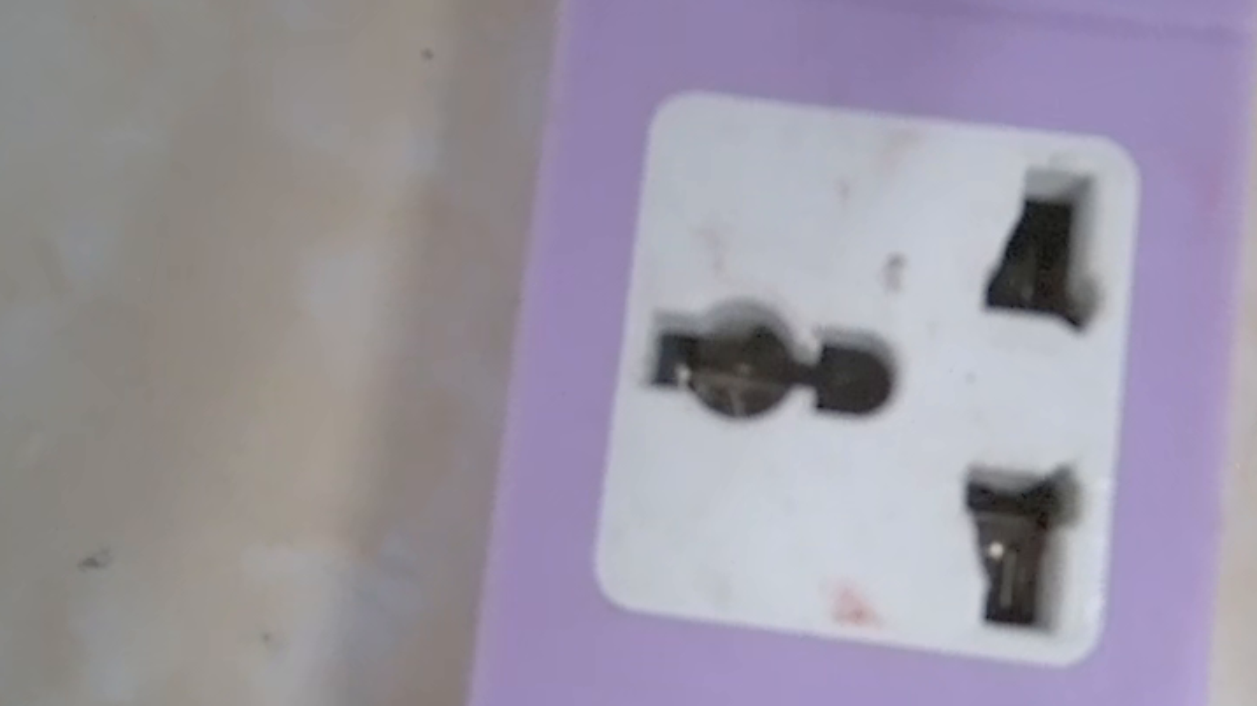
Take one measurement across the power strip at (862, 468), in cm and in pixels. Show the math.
Real span ≈ 4.4 cm
Opposite edges: (503, 435), (1217, 502)
Span in the image = √((1217 - 503)² + (502 - 435)²) = 717 px
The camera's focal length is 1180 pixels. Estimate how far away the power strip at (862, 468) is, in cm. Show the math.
Depth = focal length × real span / span in the image = 1180 × 4.4 / 717 = 7.2 cm
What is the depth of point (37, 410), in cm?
10.4
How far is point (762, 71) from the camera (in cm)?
7.5
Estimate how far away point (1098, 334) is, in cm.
7.3
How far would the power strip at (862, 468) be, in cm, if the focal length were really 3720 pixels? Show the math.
Depth = focal length × real span / span in the image = 3720 × 4.4 / 717 = 22.8 cm
